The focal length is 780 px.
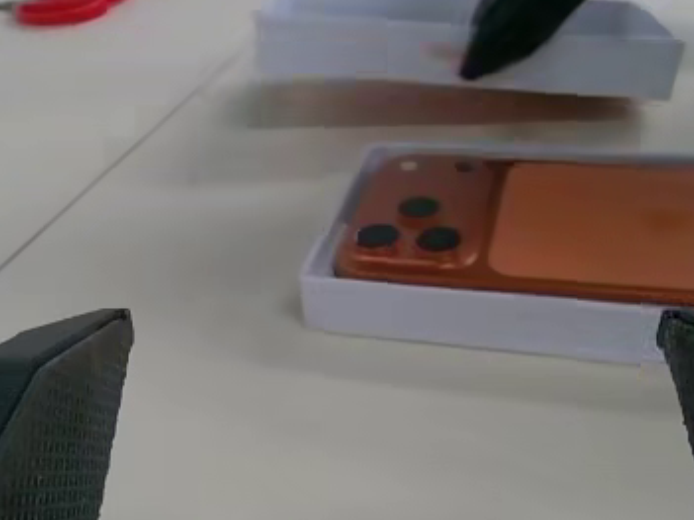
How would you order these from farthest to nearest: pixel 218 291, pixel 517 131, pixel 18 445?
pixel 517 131 → pixel 218 291 → pixel 18 445

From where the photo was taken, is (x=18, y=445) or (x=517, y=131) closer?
(x=18, y=445)

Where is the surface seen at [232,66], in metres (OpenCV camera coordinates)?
(-0.067, -0.113, 0.455)

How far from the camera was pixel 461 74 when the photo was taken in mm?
336

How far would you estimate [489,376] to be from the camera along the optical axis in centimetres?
22.3

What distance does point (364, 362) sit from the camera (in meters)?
0.233

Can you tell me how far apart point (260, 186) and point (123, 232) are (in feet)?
0.195

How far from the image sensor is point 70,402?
0.265 ft

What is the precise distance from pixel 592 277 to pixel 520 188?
54mm

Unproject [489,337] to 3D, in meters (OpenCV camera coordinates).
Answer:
(0.042, 0.023, 0.231)

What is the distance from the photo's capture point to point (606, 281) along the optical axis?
22.3 centimetres

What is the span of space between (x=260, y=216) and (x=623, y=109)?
17.3cm

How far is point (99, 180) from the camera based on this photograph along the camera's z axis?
348 mm

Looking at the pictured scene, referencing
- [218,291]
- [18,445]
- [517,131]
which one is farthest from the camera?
[517,131]

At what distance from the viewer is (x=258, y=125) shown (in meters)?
0.381

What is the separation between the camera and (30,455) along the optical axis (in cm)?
7.0

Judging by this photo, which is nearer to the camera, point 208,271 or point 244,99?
point 208,271

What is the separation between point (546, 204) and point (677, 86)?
0.503ft

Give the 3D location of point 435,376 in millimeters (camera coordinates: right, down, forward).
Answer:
(25, 34, 225)

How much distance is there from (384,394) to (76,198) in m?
0.186

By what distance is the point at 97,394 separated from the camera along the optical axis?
0.294 feet

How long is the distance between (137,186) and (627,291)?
0.212 metres
